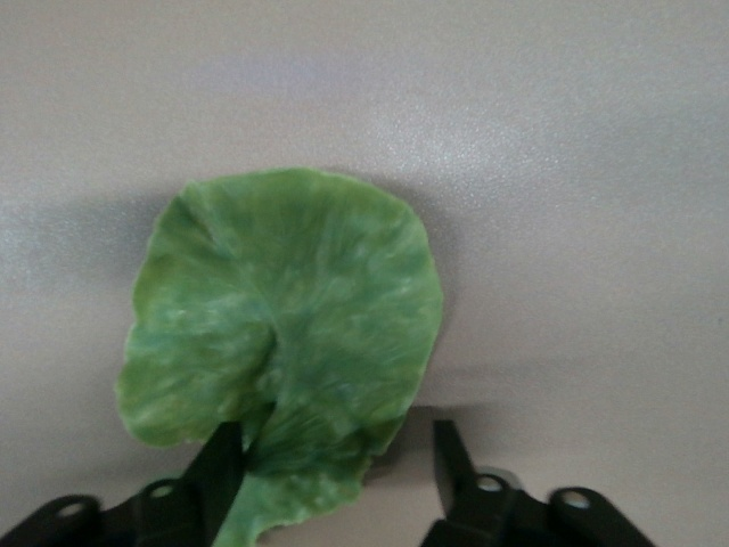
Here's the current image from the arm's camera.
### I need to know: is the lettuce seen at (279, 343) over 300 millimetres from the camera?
nope

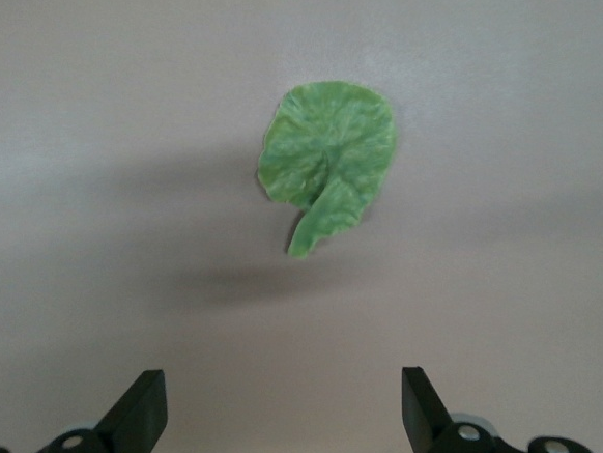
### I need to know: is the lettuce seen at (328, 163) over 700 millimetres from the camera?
nope

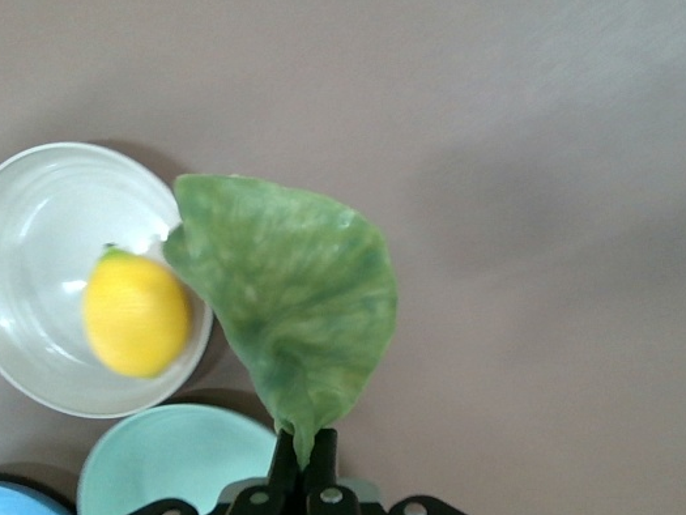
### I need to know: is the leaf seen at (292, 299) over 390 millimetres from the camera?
nope

